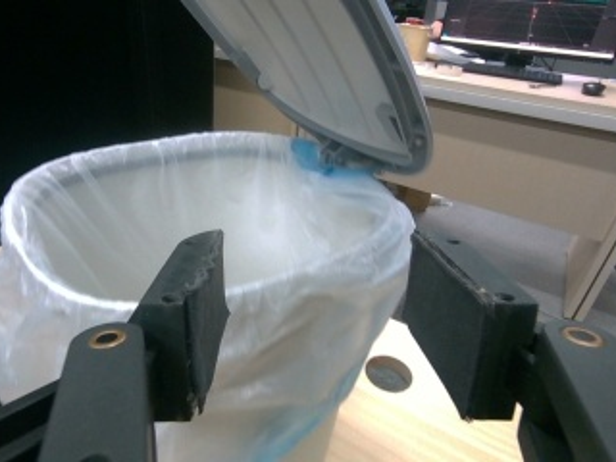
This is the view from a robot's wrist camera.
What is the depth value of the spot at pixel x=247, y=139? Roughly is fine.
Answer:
13 in
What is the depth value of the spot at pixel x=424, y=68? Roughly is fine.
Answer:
59 in
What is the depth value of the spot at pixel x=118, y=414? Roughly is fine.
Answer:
2 in
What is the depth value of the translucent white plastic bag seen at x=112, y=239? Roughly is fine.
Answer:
12 in
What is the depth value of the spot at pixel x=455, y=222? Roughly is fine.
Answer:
80 in
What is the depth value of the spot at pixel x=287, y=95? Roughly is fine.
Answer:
12 in
